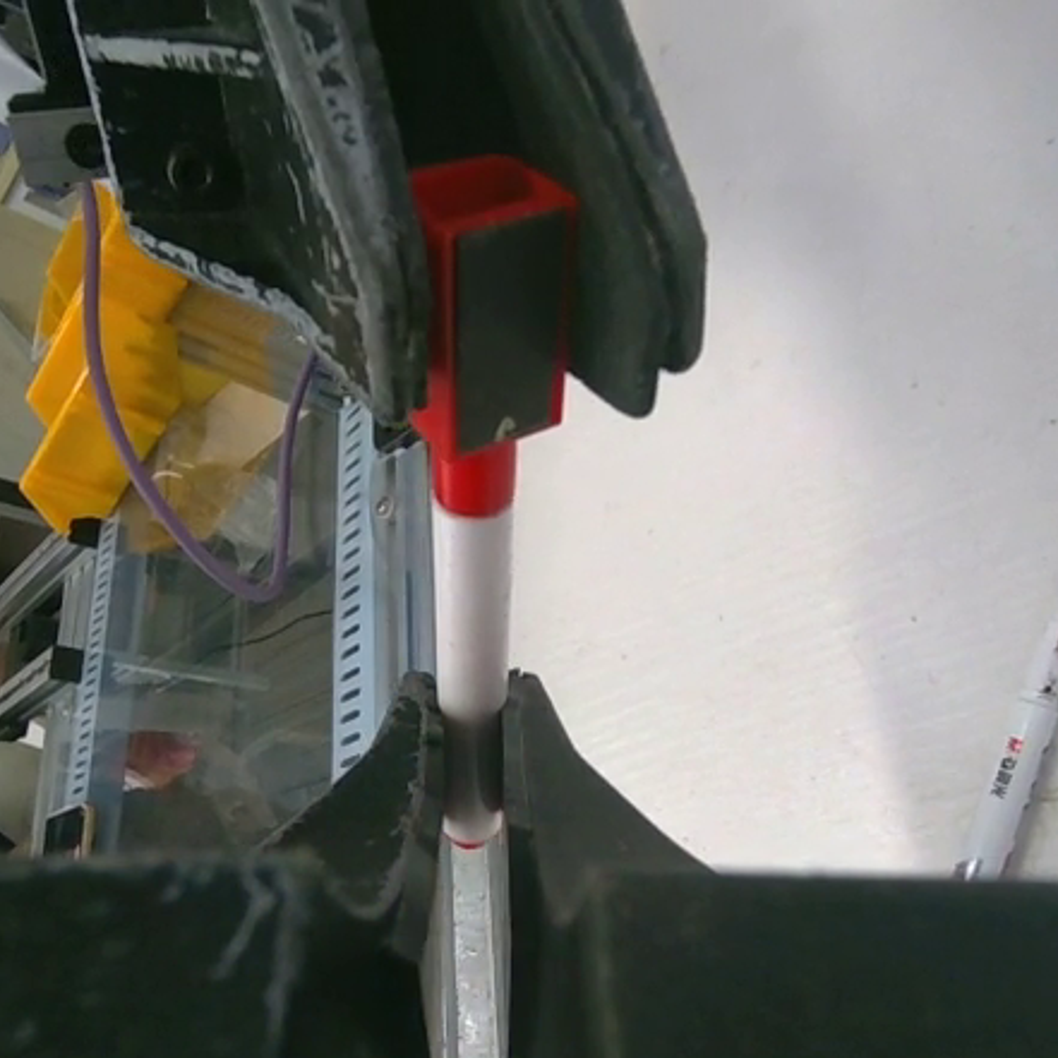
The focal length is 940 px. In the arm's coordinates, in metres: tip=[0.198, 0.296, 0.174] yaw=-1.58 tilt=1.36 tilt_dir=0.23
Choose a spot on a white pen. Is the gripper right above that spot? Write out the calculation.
White pen: pixel (999, 816)
Where the gripper would land: (919, 796)
Error right in the image ≈ 0.022 m
Error up in the image ≈ -0.008 m
Image right, in the arm's axes = (cos(yaw), sin(yaw)) = (cos(-1.58), sin(-1.58)) = (-0.009, -1.000)
Image up, in the arm's axes = (-sin(yaw), cos(yaw)) = (1.000, -0.009)
Move = error right × image right + error up × image up = 0.022 × (-0.009, -1.000) + (-0.008) × (1.000, -0.009) = (-0.008, -0.022) m
Goal = tip + move = (0.198, 0.296) + (-0.008, -0.022) = (0.190, 0.274) m
Length of the move = √((-0.008)² + (-0.022)²) = 0.023 m
Lined up (within 0.02 m)? 0.023 ≥ 0.02, so no
